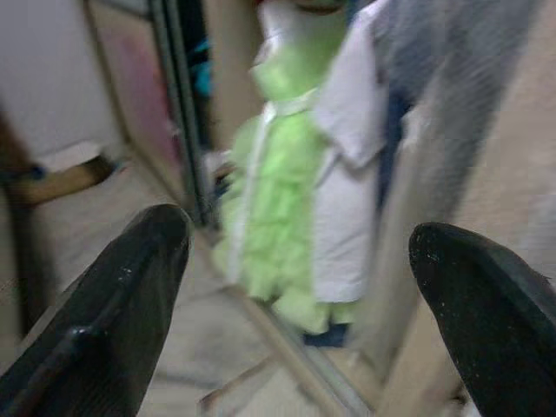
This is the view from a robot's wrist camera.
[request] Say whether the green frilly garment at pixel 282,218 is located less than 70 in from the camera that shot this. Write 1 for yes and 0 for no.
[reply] 1
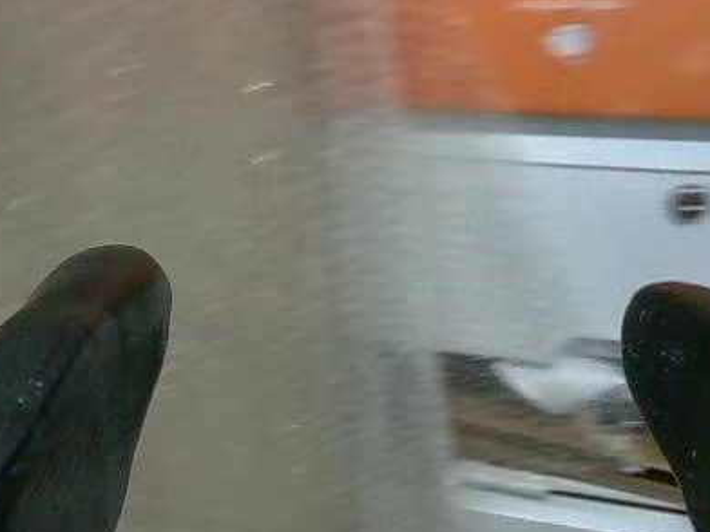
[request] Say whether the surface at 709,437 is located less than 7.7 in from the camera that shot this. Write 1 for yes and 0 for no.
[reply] 1
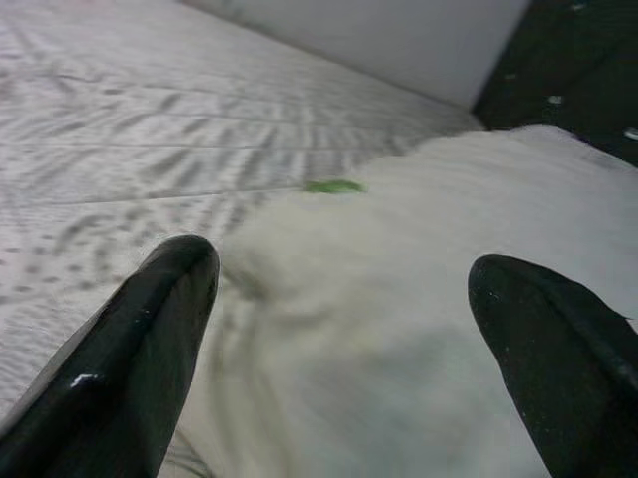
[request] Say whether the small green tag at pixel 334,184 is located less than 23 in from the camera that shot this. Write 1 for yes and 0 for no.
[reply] 1
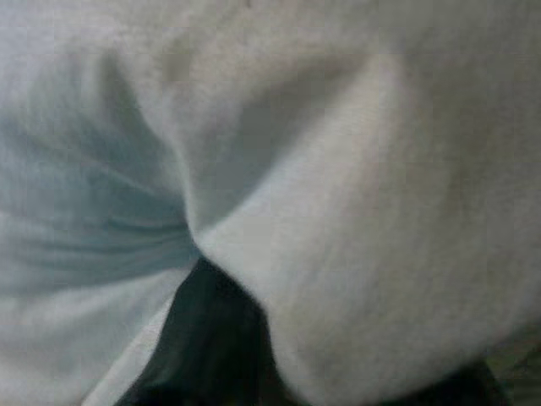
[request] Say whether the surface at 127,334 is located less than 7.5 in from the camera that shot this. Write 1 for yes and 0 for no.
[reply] 1
